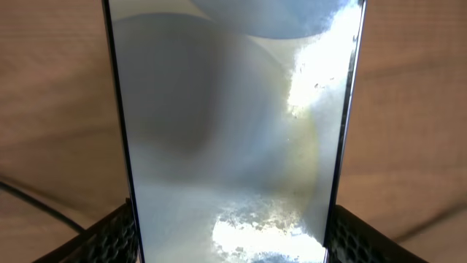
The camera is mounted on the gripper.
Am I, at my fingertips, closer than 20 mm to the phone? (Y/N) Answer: N
